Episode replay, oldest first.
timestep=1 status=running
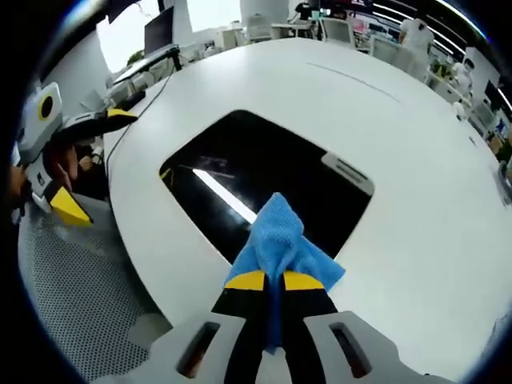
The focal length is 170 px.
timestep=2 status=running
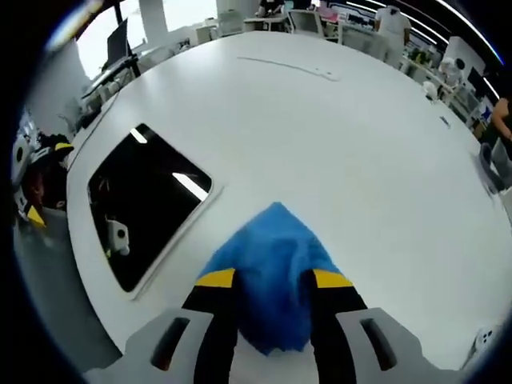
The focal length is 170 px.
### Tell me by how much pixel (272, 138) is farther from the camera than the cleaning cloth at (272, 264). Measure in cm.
8.8

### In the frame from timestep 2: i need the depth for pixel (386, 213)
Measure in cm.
14.8

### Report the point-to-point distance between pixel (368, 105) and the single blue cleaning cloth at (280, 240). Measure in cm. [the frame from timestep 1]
31.9

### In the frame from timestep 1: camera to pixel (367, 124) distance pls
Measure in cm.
22.4

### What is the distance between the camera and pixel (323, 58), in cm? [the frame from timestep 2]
37.6

